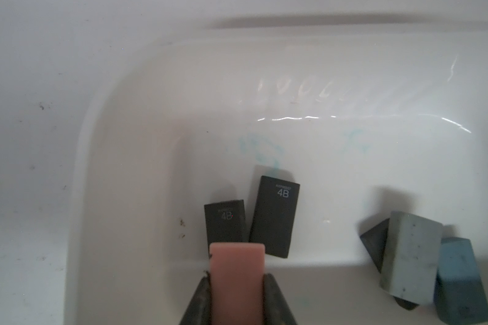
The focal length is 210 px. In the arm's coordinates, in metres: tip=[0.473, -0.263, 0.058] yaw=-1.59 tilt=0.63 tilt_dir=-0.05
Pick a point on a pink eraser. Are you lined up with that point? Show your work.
Pink eraser: at (237, 264)
Going straight down, the gripper lands at: (234, 284)
Gap right in the image ~ 0.002 m
Gap up in the image ~ 0.010 m
Image right, in the arm's axes = (cos(yaw), sin(yaw)) = (cos(-1.59), sin(-1.59)) = (-0.019, -1.000)
Image up, in the arm's axes = (-sin(yaw), cos(yaw)) = (1.000, -0.019)
Move = gap right * image right + gap up * image up = 0.002 * (-0.019, -1.000) + 0.010 * (1.000, -0.019) = (0.010, -0.002) m
Goal = tip + move = (0.473, -0.263) + (0.010, -0.002) = (0.483, -0.265) m
Length of the move = sqrt(0.010**2 + (-0.002)**2) = 0.010 m
Lined up (within 0.02 m)? 0.010 < 0.02, so yes
